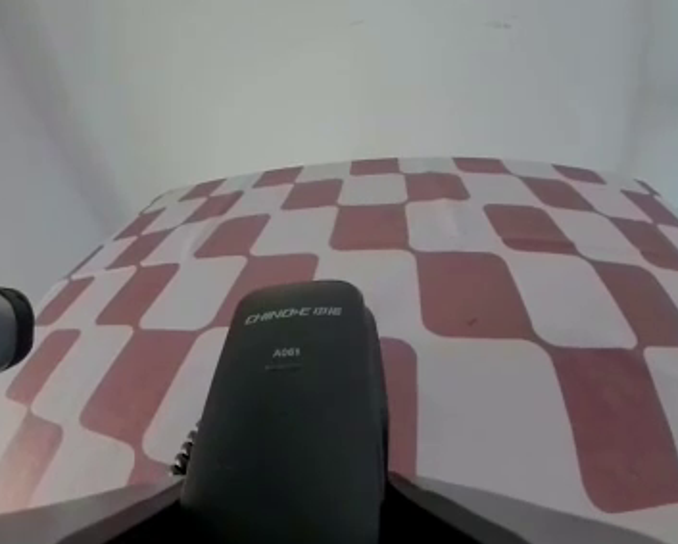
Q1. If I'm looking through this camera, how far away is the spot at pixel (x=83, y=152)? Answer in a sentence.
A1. From where the picture was taken, the spot at pixel (x=83, y=152) is about 93.8 cm away.

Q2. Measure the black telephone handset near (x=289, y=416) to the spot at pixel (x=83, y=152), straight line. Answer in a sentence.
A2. The Euclidean distance from the black telephone handset near (x=289, y=416) to the spot at pixel (x=83, y=152) measures 146.6 cm.

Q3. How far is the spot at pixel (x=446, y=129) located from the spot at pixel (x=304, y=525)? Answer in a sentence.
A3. The direct distance between the spot at pixel (x=446, y=129) and the spot at pixel (x=304, y=525) works out to 100.3 cm.

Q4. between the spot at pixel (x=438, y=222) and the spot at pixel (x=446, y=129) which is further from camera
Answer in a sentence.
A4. Looking at the spot at pixel (x=438, y=222) and the spot at pixel (x=446, y=129), the one further back is the spot at pixel (x=446, y=129).

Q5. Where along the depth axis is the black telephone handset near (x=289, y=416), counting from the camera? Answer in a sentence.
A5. The estimated depth of the black telephone handset near (x=289, y=416) from the camera is 7.7 cm.

